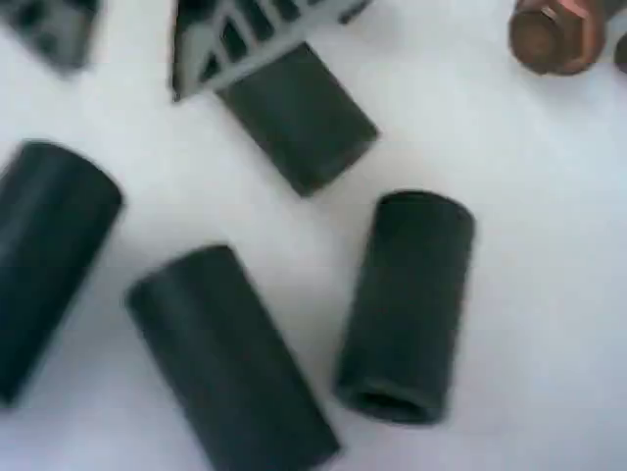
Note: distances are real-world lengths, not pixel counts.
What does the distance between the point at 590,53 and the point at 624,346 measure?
0.416 feet

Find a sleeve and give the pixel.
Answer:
(299, 124)

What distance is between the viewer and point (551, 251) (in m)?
0.174

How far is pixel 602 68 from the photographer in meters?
0.149

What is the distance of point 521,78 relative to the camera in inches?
6.07

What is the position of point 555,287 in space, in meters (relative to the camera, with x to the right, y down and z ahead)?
(0.099, 0.024, 0.179)

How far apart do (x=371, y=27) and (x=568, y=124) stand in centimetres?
7.7

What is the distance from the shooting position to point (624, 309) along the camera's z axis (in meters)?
0.178

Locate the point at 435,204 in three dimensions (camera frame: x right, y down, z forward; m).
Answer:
(0.046, -0.009, 0.159)

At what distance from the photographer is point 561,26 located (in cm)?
11.9

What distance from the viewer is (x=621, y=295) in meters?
0.176

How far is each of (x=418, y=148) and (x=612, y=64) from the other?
68mm

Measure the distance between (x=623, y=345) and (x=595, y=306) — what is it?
0.023 metres

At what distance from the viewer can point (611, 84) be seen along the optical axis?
150 millimetres

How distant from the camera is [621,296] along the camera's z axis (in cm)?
17.6
